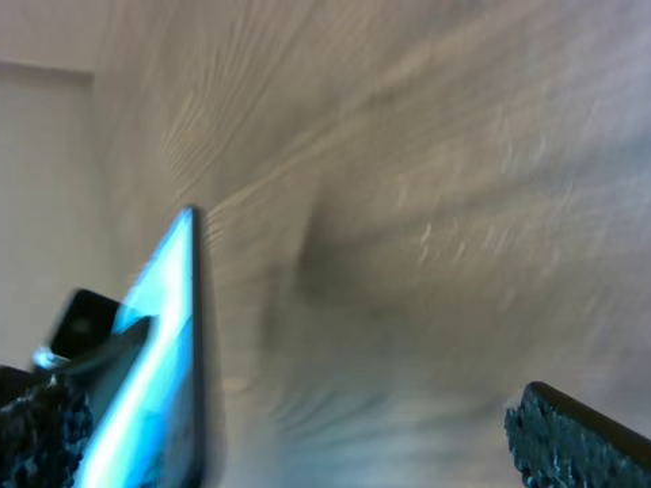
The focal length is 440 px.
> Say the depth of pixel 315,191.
0.282m
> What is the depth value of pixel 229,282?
0.403m
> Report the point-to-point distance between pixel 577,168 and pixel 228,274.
0.309m
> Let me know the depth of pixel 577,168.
0.157m
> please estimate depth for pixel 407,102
0.213m
